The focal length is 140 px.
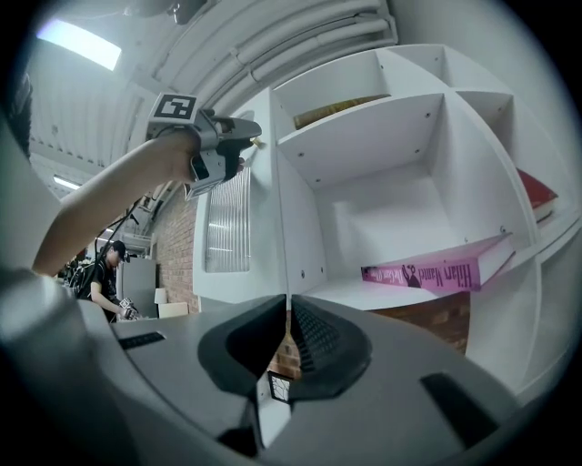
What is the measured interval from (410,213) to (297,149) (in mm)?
353

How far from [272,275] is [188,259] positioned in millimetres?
1209

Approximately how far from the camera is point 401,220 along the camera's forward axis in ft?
1.07

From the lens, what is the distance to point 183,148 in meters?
0.15

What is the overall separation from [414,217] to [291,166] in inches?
14.53

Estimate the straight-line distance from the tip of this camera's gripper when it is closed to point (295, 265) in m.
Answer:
0.13

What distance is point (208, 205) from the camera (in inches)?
14.09

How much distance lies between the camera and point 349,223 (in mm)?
401

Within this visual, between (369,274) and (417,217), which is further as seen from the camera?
(417,217)

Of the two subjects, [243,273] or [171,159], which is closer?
[171,159]

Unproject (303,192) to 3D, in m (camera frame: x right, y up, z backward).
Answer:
(0.038, 0.100, -0.363)

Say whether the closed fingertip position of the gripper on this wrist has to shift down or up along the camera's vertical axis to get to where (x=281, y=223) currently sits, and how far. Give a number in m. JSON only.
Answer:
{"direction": "up", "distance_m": 0.063}

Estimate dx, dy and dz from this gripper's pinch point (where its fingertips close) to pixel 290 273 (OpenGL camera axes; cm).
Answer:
(0.9, -1.7, -10.6)

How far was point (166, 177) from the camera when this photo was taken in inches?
5.89

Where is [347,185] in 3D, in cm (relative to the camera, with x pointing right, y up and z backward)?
(19.3, 14.6, -42.3)

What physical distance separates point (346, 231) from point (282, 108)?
482 millimetres

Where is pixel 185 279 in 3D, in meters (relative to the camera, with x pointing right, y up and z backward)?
(-0.934, -0.453, -1.027)

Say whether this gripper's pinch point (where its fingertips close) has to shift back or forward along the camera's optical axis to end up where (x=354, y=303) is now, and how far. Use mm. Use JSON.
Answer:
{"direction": "forward", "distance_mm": 45}

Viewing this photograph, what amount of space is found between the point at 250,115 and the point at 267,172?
0.32 m

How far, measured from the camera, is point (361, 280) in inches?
10.94

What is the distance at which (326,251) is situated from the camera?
0.42 meters

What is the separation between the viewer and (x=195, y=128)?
14.0 centimetres

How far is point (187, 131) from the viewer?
14.0 cm

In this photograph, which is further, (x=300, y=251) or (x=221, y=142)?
(x=300, y=251)

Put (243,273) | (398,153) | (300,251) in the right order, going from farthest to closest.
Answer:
1. (398,153)
2. (300,251)
3. (243,273)

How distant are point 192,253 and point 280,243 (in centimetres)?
114.7

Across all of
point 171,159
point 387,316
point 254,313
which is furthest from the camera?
point 387,316
